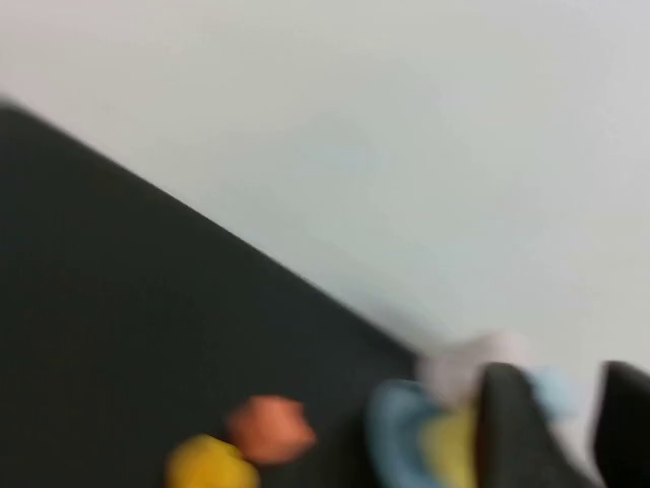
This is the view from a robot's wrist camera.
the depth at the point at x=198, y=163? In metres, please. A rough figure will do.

0.68

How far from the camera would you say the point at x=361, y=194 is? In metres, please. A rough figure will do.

0.70

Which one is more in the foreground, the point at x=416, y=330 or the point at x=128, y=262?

point at x=128, y=262

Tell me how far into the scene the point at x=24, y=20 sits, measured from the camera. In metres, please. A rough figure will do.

0.59

